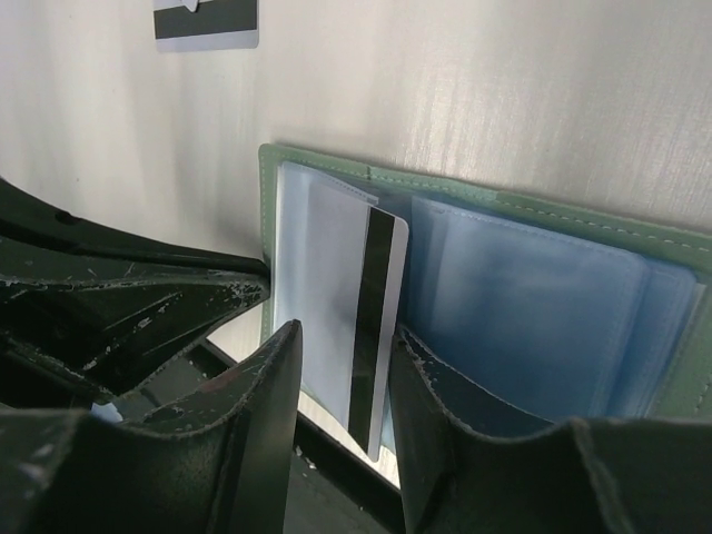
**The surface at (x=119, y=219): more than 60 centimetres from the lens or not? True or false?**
false

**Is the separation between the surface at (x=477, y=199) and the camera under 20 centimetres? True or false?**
true

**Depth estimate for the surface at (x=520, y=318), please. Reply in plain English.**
I'd estimate 11 centimetres.

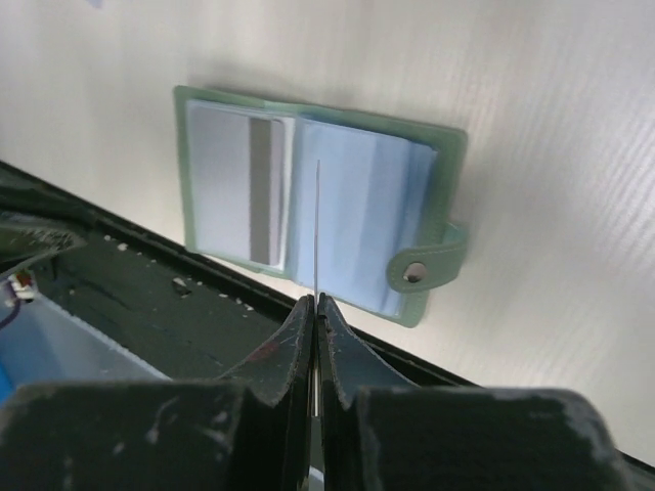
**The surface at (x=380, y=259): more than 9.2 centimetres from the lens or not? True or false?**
true

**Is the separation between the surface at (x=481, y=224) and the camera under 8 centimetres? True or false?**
false

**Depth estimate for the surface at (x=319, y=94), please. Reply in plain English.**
I'd estimate 20 centimetres.

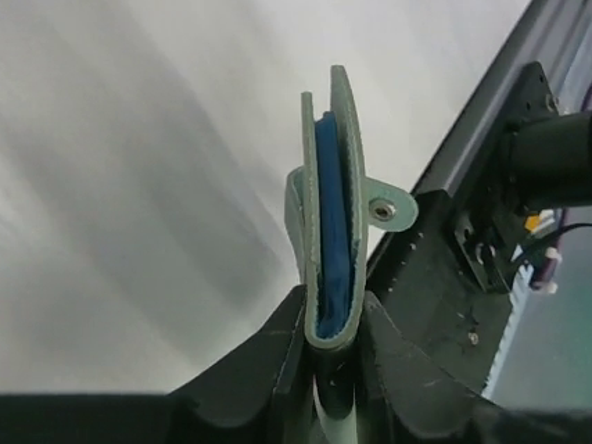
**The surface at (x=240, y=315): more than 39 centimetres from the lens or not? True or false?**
false

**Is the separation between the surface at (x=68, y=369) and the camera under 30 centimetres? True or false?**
true

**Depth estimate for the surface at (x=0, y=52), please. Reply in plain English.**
I'd estimate 16 centimetres.

